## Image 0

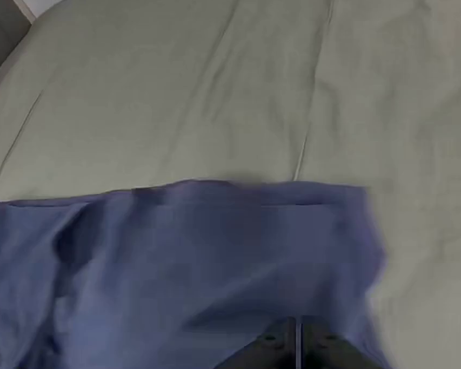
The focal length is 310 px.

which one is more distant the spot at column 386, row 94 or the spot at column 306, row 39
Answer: The spot at column 306, row 39
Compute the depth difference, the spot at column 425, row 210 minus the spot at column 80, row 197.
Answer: -12.4 centimetres
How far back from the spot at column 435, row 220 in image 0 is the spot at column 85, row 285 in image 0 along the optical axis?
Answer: 6.3 centimetres
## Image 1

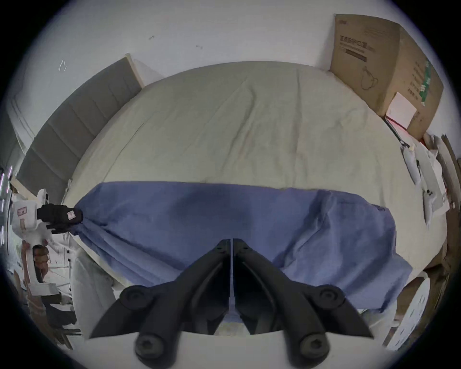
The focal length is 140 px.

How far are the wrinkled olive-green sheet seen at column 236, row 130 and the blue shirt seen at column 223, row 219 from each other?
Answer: 18.6 centimetres
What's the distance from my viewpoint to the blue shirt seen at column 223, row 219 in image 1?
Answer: 18.4 centimetres
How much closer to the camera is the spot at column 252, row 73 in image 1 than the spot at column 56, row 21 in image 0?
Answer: 29.6 centimetres
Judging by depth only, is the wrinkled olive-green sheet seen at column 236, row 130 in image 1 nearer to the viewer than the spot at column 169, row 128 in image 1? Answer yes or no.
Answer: Yes
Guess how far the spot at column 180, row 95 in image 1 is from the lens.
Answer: 44.6 centimetres
